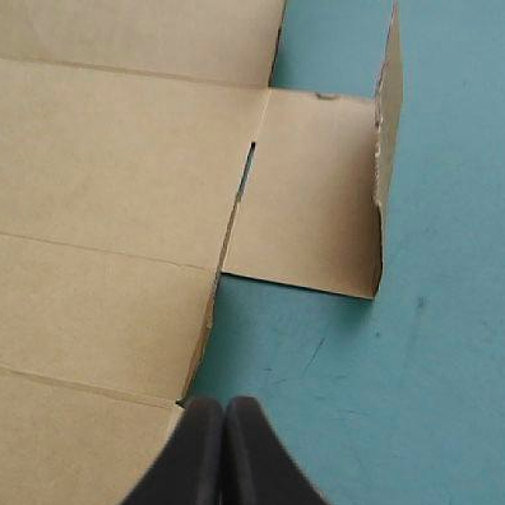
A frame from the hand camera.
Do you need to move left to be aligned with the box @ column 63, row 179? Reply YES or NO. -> YES.
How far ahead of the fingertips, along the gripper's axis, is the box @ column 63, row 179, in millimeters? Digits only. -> 361
